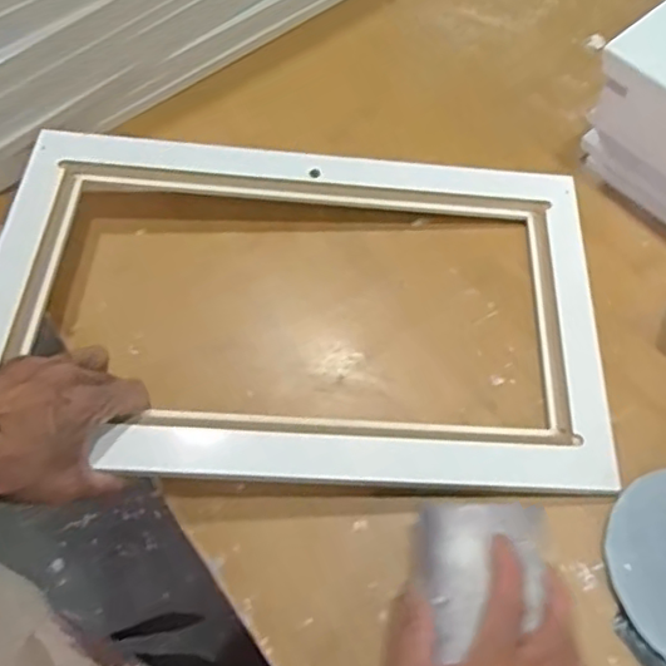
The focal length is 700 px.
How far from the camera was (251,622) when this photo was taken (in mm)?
445

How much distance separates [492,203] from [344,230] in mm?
120

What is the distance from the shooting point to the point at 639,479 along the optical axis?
44.7 centimetres

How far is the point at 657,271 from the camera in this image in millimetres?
512

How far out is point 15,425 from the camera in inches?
16.03

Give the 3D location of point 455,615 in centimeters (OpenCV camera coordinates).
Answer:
(6.7, 14.9, 38.5)

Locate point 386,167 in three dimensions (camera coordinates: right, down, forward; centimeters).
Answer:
(4.4, -13.3, 54.3)

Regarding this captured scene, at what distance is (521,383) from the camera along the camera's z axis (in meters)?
0.486

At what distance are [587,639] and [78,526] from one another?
1022 mm

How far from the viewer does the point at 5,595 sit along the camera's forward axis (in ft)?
0.891

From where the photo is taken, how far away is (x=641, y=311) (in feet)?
1.635

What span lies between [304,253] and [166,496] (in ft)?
0.656

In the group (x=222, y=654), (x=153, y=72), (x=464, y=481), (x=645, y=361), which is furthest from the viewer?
(x=222, y=654)

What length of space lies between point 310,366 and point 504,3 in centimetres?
42.8

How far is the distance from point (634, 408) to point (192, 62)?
467 mm

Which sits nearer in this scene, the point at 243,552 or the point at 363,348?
the point at 243,552

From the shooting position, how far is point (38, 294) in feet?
1.632

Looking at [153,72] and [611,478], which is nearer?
[611,478]

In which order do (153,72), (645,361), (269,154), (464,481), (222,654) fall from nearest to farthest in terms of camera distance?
(464,481) → (645,361) → (269,154) → (153,72) → (222,654)

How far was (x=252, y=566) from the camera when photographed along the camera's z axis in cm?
45.5

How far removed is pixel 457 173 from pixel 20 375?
33.6 centimetres

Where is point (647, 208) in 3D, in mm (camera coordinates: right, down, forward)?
(258, -102, 540)

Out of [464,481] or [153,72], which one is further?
[153,72]
